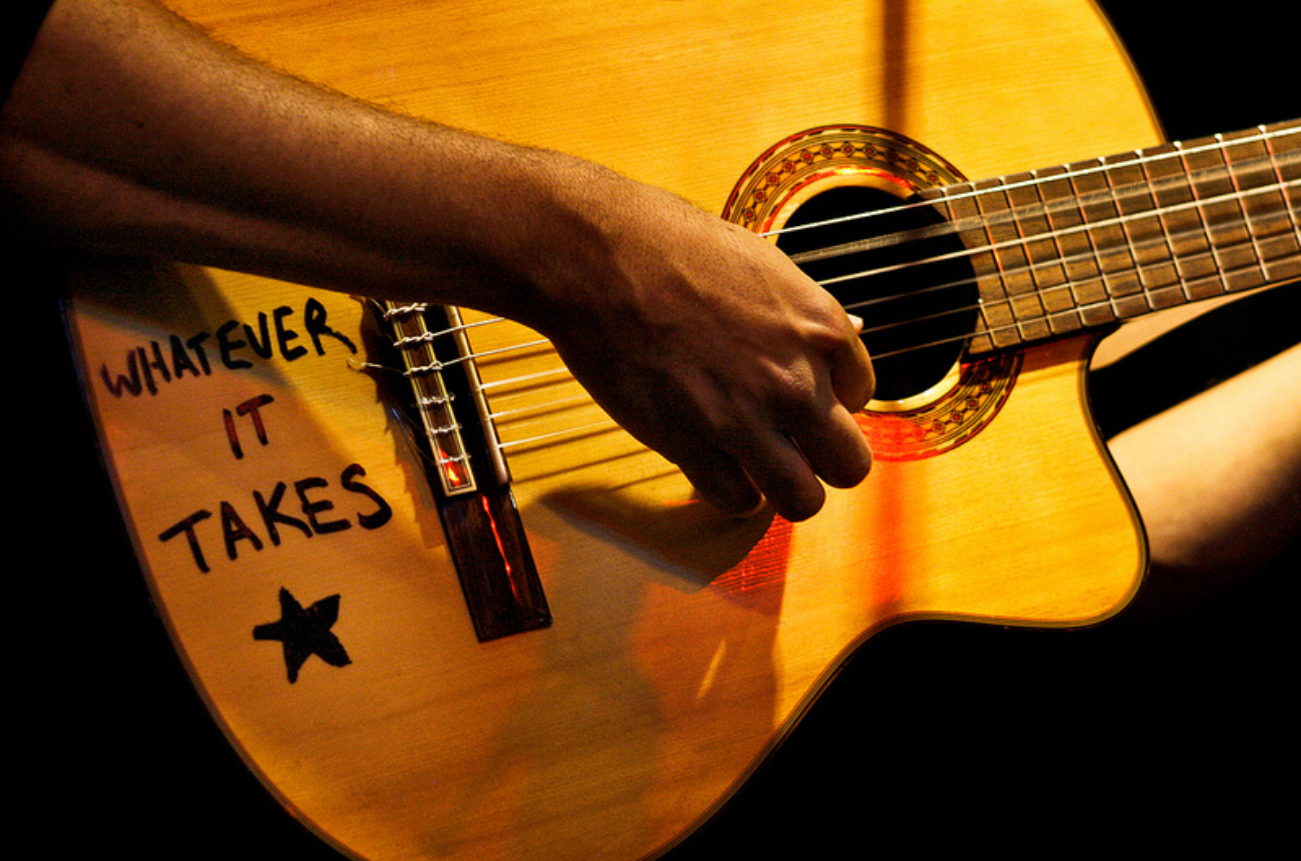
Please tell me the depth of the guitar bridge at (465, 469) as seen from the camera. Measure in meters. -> 0.34
